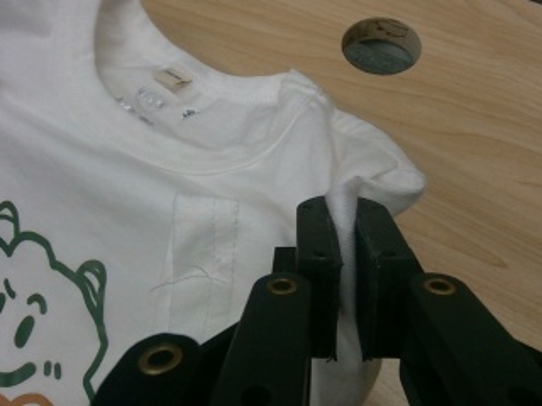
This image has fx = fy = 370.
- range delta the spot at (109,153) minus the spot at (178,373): 115 mm
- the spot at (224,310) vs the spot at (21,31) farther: the spot at (21,31)
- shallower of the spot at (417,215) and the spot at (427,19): the spot at (417,215)
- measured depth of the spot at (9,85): 190 mm
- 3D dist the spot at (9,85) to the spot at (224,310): 160 mm
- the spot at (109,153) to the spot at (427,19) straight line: 206 mm
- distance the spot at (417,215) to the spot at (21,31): 221 mm
